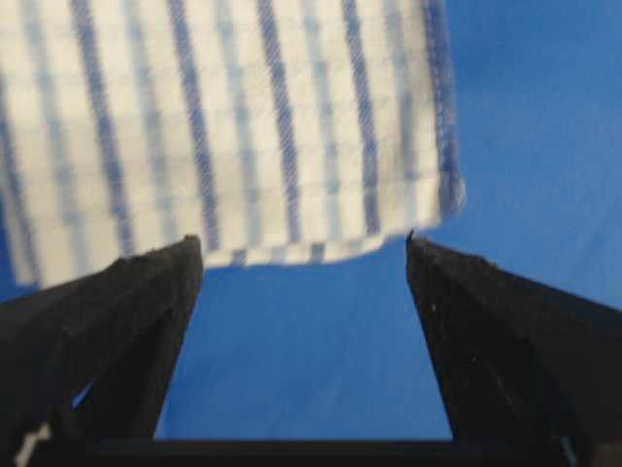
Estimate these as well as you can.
<question>ok so pixel 51,447 and pixel 159,124, which one is further away from the camera in this shot</question>
<answer>Pixel 159,124.</answer>
<question>If I'm looking through this camera, how far away is pixel 176,245? Measure in centimetres.</question>
<answer>15.0 cm.</answer>
<question>So which is further, pixel 399,81 or pixel 567,314?</question>
<answer>Pixel 399,81.</answer>
<question>does the camera sit more than 38 cm from pixel 296,285
(yes/no)</question>
<answer>No.</answer>
<question>How far into the scene is pixel 334,109, counting from the camera? Measure in centimetres.</question>
<answer>19.4 cm.</answer>
<question>From pixel 159,124, how far is pixel 51,447? Measure in centimetres.</question>
<answer>11.1 cm.</answer>
<question>Based on this photo, what's the distance between pixel 334,109 and pixel 567,314? Measure in centimetres.</question>
<answer>11.1 cm.</answer>
